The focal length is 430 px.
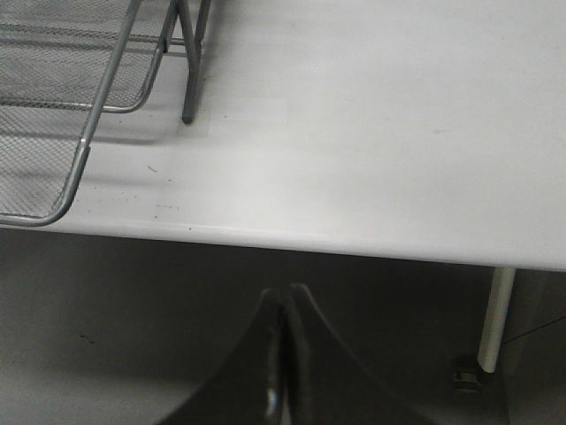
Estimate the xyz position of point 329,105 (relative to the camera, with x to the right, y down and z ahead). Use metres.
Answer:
(0.049, -0.096, 0.434)

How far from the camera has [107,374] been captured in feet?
3.39

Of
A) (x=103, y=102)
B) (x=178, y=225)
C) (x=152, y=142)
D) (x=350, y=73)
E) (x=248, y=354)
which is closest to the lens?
(x=248, y=354)

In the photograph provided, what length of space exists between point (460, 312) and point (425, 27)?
770mm

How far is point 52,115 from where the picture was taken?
16.84 inches

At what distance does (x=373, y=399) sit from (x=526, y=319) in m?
0.88

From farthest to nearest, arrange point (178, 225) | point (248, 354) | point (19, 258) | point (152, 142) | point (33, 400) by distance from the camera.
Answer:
1. point (19, 258)
2. point (33, 400)
3. point (152, 142)
4. point (178, 225)
5. point (248, 354)

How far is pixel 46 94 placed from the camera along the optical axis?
396mm

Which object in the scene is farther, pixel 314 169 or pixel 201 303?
pixel 201 303

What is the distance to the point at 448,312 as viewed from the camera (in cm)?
104.7

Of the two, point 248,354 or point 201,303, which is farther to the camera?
point 201,303

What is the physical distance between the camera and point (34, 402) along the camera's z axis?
101.4 centimetres

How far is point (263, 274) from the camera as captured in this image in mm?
1067

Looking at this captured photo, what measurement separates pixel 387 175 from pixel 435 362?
767 mm

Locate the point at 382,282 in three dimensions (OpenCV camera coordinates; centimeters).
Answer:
(25.4, 20.0, 108.5)

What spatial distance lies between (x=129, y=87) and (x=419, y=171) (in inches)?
10.67

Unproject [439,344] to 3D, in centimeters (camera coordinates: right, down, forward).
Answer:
(37.1, 33.1, 101.9)

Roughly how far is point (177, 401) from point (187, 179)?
30.90 inches

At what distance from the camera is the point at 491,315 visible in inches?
33.75

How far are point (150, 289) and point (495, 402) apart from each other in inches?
33.00

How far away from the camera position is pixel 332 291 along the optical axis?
1.07 metres

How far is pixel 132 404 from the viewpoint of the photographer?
100.5cm

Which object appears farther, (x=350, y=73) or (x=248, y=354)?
(x=350, y=73)
